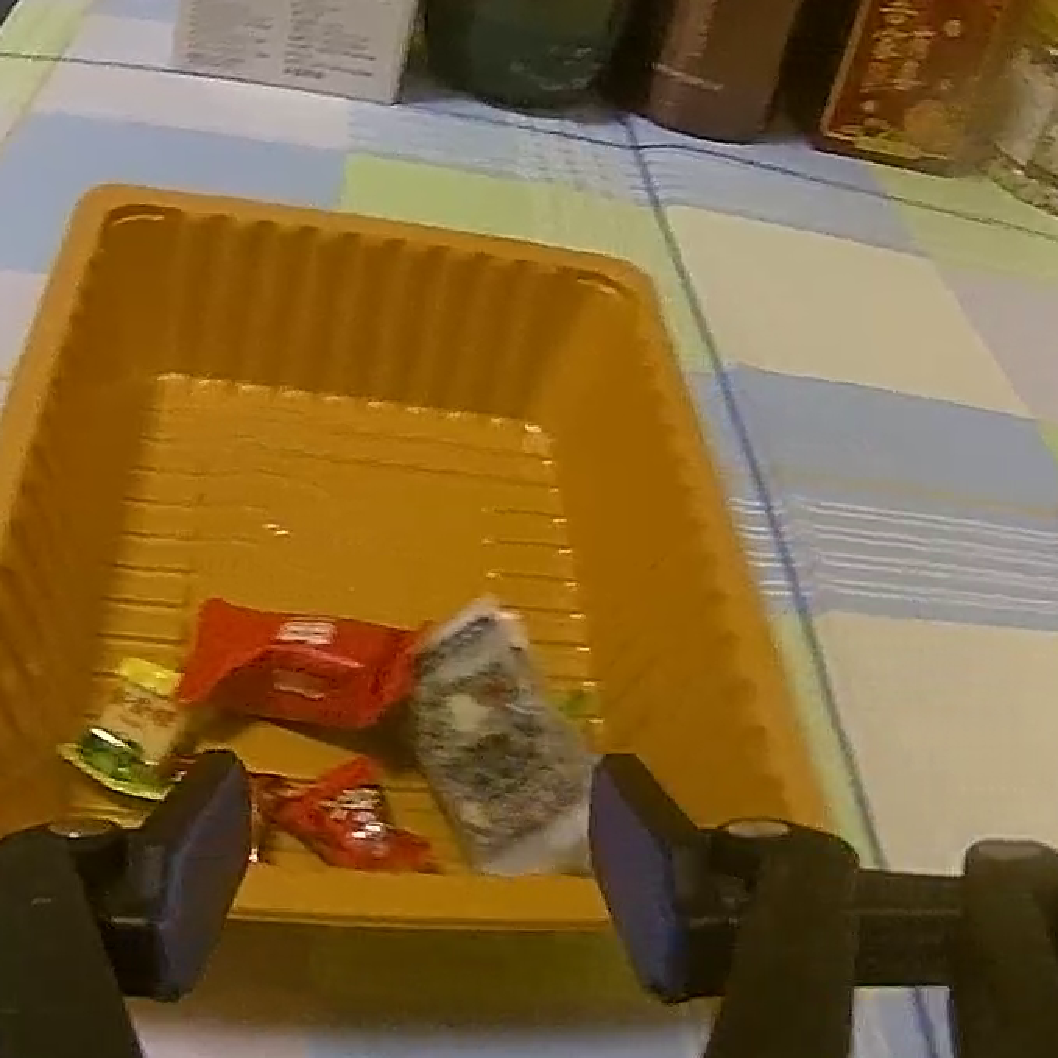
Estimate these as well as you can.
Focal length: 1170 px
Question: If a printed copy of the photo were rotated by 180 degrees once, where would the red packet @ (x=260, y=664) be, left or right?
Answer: Right

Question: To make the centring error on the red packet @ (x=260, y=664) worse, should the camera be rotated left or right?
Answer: Right

